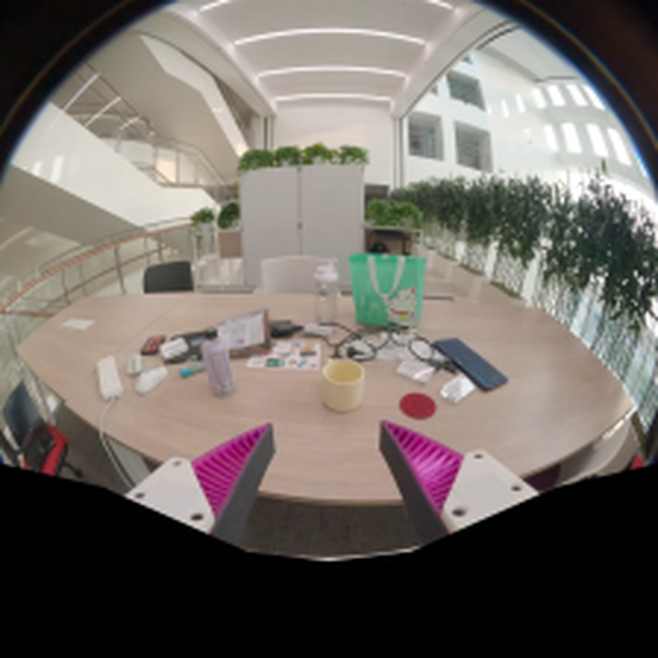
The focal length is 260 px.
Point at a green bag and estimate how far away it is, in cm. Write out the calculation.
Position in the image: (386, 289)
Endpoints: (353, 289), (421, 289)
Size in pixels = 421 - 353 = 68 px
Physical size ≈ 24.2 cm
Depth = focal length * physical size / size in pixels = 260 * 24.2 / 68 = 92.5 cm
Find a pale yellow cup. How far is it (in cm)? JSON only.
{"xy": [345, 386], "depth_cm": 53.1}
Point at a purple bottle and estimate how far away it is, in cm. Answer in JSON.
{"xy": [212, 351], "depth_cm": 53.8}
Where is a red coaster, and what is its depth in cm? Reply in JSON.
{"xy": [415, 406], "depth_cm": 57.0}
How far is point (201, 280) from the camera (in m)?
4.056
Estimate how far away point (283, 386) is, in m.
0.639
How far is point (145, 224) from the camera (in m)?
3.105
